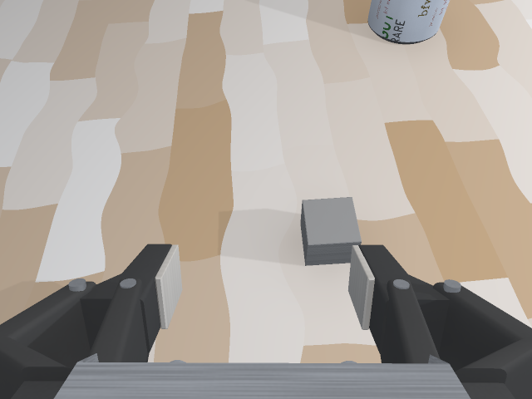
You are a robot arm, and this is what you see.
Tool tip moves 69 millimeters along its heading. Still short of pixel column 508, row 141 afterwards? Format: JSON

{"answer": true}

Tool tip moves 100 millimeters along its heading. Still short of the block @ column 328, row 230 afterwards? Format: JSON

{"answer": false}

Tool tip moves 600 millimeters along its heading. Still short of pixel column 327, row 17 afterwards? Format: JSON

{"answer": false}

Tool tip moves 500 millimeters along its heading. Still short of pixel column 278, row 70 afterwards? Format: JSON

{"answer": false}

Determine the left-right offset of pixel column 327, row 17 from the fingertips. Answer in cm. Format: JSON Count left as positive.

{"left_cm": -6.1}

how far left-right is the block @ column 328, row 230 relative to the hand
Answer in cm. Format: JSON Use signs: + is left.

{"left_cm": -3.5}

